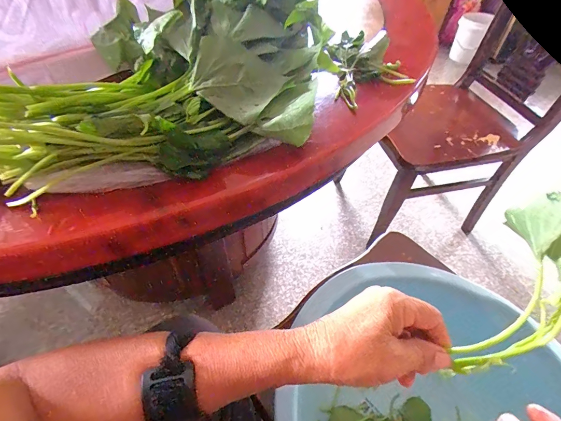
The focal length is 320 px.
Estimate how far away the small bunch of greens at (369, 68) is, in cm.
41.7
